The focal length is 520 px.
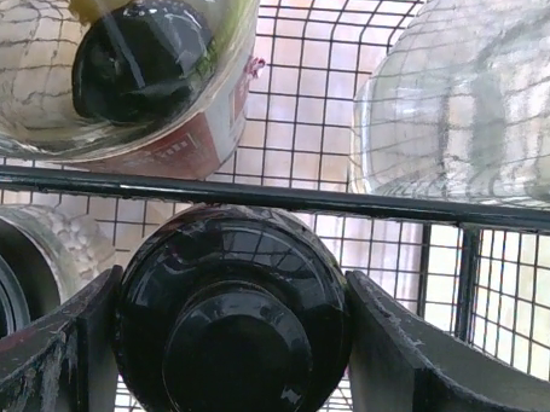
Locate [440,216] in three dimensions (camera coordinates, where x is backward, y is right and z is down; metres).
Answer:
(-0.083, 0.026, 0.002)

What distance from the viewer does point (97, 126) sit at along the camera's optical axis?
0.076 meters

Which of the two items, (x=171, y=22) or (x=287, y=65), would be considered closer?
(x=171, y=22)

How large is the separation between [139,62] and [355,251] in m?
0.215

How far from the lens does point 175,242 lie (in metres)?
0.101

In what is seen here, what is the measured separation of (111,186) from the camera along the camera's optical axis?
80 mm

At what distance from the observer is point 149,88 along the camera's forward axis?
0.243 feet

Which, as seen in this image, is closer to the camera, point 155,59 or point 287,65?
point 155,59

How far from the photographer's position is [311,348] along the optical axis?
97mm

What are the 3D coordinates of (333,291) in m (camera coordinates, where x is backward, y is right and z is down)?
(-0.102, 0.011, 0.017)

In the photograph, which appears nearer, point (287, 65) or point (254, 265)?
point (254, 265)

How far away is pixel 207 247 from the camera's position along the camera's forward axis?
100 millimetres

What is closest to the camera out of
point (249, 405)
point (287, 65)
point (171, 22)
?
point (171, 22)

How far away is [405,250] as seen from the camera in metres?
0.275

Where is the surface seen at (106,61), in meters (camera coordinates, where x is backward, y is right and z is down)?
(-0.071, -0.023, -0.020)

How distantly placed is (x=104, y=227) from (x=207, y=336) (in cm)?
19.0

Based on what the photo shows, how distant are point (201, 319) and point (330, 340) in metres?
0.026

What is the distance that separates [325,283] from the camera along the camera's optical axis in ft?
0.333

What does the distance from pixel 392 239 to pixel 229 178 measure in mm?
91

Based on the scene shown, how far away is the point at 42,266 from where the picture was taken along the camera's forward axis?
13.7 cm

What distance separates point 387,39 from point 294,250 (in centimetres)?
20.5

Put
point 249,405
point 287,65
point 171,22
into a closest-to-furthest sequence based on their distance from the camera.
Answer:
point 171,22 → point 249,405 → point 287,65

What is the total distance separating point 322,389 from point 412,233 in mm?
189
